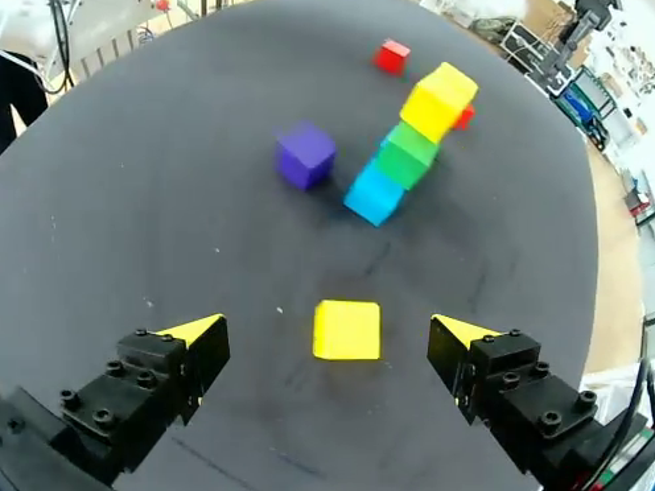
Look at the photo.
The surface at (173,351) or the loose yellow cube at pixel (345,327): which one is nearer the camera? the surface at (173,351)
Quick one: depth of the purple cube at pixel (305,155)? 0.174 m
The red cube at pixel (394,53) nearer to the lens than the surface at (341,239)? Yes or no? no
Let me check the distance from the dark table at pixel (132,205) to the loose yellow cube at pixel (345,327). 0.167 m
Measure the surface at (341,239) to the red cube at pixel (394,53), straight line. 0.238 m
Which sits further from the lens, the surface at (386,370) or the surface at (498,108)? the surface at (498,108)
does the dark table at pixel (132,205) sit further than 0.07 m away from the lens
Yes or no? yes
